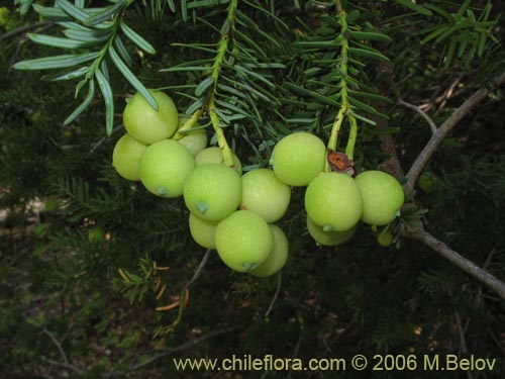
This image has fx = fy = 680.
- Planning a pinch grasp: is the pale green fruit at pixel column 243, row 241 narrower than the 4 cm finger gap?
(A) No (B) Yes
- (B) Yes
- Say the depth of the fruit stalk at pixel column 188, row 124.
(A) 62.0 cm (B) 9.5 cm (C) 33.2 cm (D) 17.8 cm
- (D) 17.8 cm
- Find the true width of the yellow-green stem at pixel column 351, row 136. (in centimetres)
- 0.2 cm.
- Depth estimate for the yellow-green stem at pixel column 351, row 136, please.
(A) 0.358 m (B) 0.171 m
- (B) 0.171 m
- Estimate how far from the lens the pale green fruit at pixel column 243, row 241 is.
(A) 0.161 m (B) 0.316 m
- (A) 0.161 m
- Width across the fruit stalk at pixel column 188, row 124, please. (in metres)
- 0.002 m.
